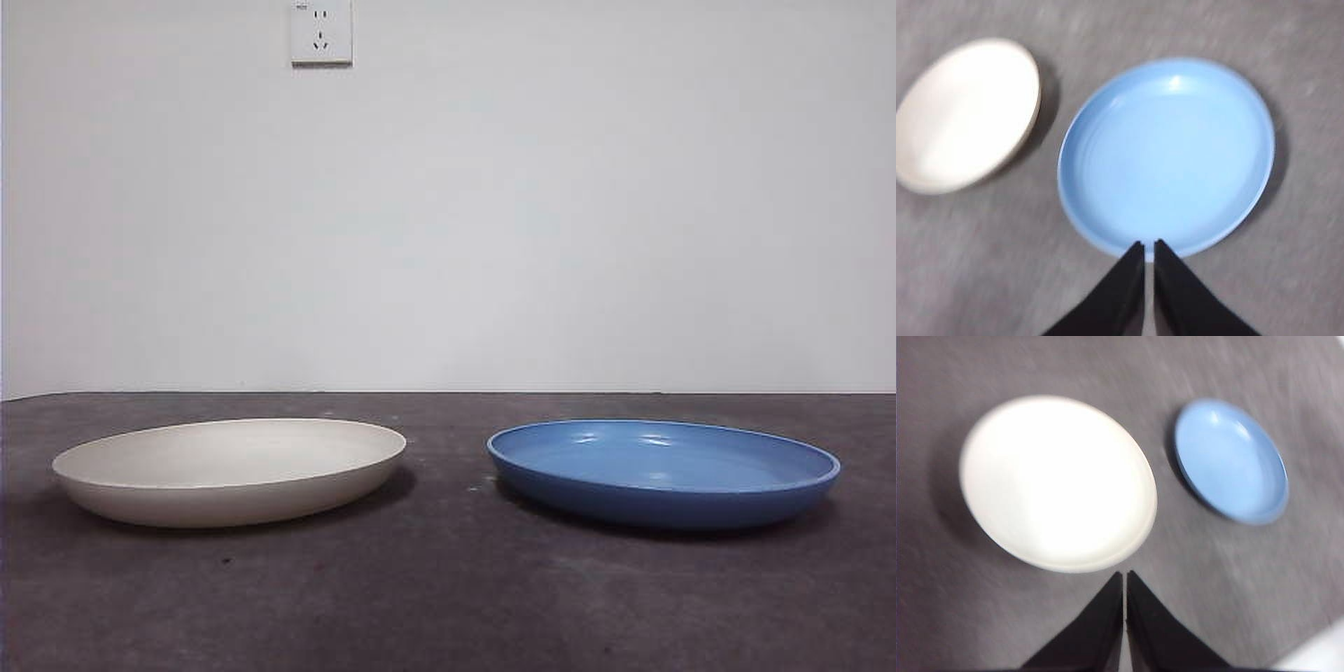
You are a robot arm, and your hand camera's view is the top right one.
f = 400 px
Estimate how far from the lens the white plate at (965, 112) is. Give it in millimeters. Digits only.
501
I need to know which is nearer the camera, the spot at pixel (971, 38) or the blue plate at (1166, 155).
blue plate at (1166, 155)
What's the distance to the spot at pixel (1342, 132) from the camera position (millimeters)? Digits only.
332
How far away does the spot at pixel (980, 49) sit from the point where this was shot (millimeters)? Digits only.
510
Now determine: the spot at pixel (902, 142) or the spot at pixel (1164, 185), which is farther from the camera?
spot at pixel (902, 142)
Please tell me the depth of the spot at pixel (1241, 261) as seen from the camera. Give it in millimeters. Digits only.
321
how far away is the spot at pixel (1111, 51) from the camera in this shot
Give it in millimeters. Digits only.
464
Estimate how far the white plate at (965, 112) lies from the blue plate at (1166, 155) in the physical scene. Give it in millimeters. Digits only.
265
